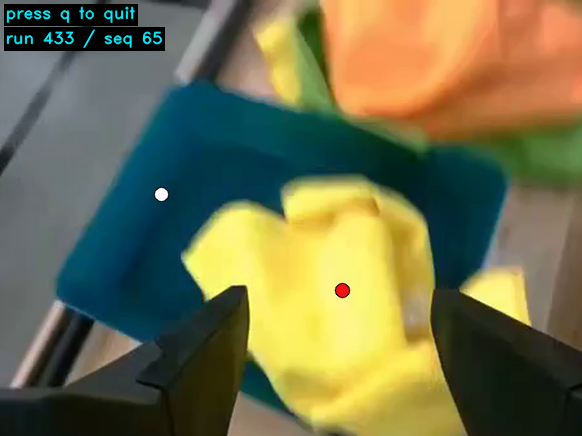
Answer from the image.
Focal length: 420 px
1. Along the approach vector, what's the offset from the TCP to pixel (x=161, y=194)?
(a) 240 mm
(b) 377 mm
(a)
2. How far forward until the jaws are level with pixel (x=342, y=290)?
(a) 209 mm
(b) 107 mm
(b)
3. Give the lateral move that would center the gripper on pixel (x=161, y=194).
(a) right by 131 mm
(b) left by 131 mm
(b)
